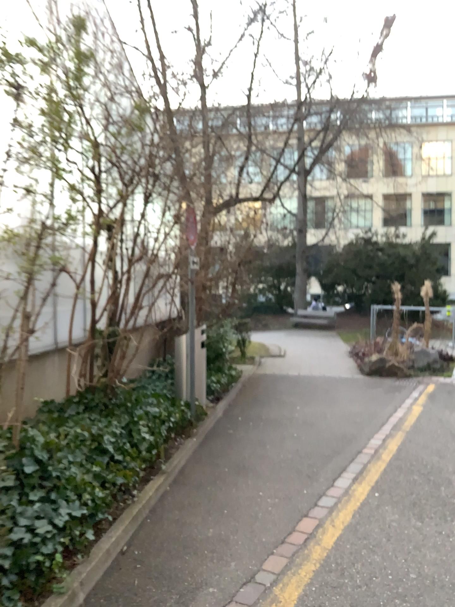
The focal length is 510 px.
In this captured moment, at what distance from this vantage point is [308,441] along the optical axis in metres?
4.87

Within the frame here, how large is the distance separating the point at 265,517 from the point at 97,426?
1432mm

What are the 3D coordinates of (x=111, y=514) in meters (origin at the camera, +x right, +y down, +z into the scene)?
(-0.71, 1.34, 3.13)

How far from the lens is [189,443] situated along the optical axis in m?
4.65

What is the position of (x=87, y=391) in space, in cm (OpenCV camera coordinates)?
(-123, 84, 450)

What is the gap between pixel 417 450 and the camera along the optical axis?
15.1 feet

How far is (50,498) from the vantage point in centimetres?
271

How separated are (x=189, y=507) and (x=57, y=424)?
46.6 inches

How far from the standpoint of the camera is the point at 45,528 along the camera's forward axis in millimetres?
2494

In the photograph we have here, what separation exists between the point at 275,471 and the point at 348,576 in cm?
147

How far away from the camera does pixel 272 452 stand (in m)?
4.56

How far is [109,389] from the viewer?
15.2ft

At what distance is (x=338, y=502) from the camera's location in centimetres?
358

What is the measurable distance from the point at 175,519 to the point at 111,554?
0.59 m

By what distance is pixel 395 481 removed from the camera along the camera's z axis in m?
3.94

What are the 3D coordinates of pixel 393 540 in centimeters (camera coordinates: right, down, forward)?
(100, 146, 305)
